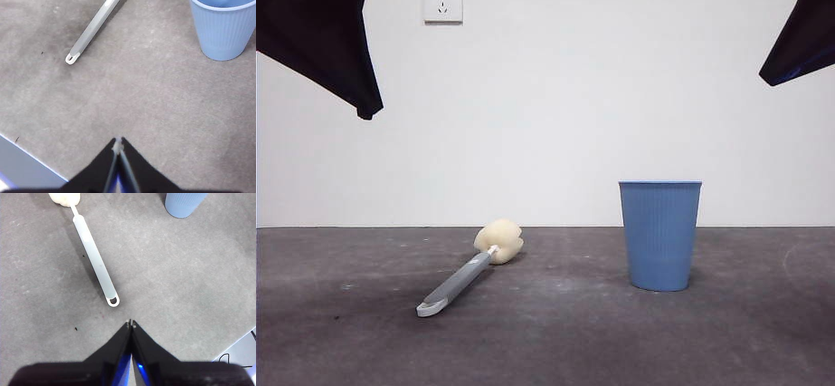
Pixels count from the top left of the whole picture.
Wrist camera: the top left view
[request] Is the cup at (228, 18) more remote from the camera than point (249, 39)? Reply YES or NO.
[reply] NO.
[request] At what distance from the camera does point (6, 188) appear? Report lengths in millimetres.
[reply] 324 mm.
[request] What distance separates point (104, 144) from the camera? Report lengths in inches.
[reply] 12.2 in.
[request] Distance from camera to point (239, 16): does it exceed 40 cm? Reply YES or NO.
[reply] NO.
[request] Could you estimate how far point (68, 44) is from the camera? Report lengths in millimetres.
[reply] 406 mm.
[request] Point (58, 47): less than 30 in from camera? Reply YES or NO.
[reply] YES.
